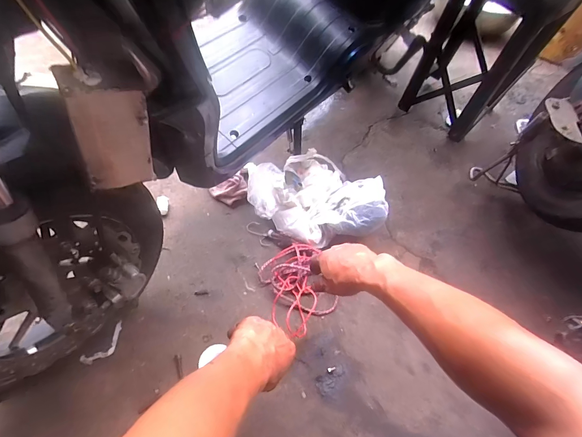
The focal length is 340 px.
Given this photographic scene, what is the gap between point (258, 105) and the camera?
61.1 centimetres

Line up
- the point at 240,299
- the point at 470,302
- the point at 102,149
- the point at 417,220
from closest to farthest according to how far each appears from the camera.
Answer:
the point at 102,149
the point at 470,302
the point at 240,299
the point at 417,220

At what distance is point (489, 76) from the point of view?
33.98 inches

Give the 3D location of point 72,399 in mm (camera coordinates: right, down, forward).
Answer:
(-365, 302, 563)

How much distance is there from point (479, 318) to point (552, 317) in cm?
49.1

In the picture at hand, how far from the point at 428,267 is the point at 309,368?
13.18 inches

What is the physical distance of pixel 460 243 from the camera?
772 mm

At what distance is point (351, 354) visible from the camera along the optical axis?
24.45 inches

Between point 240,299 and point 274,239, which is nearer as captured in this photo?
point 240,299

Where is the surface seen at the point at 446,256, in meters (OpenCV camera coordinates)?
(0.345, 0.085, 0.748)

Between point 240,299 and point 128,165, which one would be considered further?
point 240,299

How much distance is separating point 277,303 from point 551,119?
61.5cm

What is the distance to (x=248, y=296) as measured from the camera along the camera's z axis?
0.675m

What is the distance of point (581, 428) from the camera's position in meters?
0.207

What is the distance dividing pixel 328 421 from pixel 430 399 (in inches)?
7.04

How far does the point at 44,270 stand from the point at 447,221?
785 millimetres

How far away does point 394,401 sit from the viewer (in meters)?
0.575

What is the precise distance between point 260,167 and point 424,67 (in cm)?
55.6

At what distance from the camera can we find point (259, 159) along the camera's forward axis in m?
0.916

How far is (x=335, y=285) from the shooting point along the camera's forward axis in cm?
45.9

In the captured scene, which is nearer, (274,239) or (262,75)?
(262,75)

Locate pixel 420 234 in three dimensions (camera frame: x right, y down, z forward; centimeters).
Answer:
(30.5, 3.8, 79.4)

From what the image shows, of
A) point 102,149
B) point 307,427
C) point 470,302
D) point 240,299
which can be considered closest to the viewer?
point 102,149
